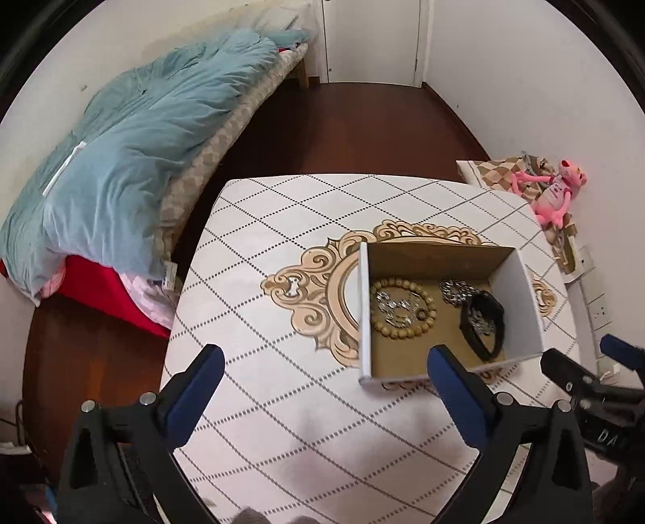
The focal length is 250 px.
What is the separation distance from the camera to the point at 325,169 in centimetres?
110.2

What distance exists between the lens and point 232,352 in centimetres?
24.9

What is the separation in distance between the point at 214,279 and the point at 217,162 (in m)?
0.372

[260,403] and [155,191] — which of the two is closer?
[260,403]

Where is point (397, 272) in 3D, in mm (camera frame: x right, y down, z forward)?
(80, -2, 263)

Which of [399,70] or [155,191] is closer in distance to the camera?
[155,191]

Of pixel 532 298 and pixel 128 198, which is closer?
pixel 532 298

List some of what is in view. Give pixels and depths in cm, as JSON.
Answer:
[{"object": "rumpled teal quilt", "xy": [133, 161], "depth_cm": 27.3}]

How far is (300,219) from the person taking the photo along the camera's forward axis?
13.21 inches

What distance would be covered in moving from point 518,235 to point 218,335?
0.454m

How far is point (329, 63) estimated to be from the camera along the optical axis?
1.584 metres

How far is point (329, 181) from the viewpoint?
0.372 meters

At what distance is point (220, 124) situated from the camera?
51.0 cm

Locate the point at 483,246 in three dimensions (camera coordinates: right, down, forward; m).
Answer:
(0.164, -0.028, 0.215)

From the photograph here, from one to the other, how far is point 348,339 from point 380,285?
0.070 m

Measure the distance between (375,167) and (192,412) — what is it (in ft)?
3.972

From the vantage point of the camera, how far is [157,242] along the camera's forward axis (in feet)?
1.198

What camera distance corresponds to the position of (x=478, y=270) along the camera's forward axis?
0.250m
